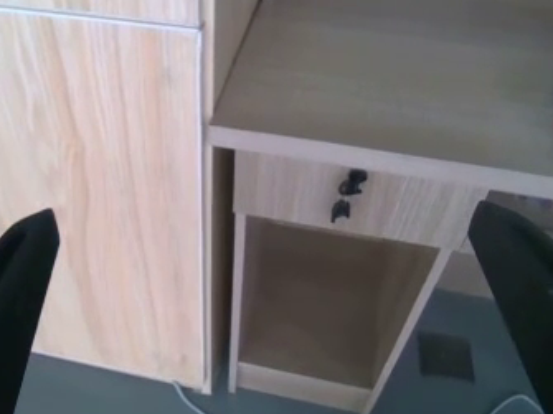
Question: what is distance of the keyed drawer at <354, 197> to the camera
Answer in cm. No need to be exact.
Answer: 61 cm

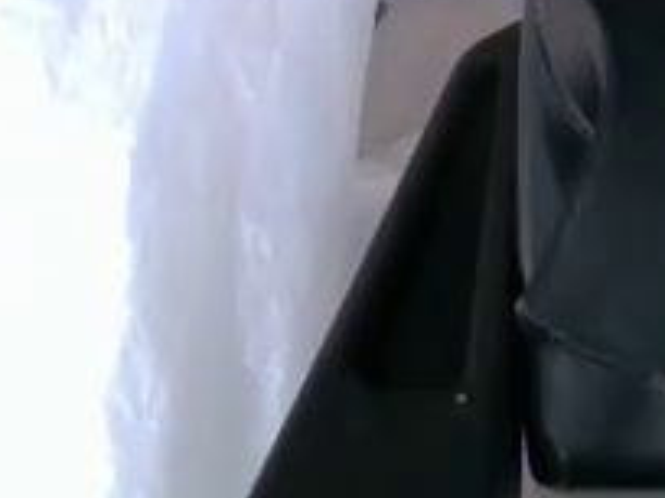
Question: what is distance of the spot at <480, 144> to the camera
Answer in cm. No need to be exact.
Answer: 10 cm

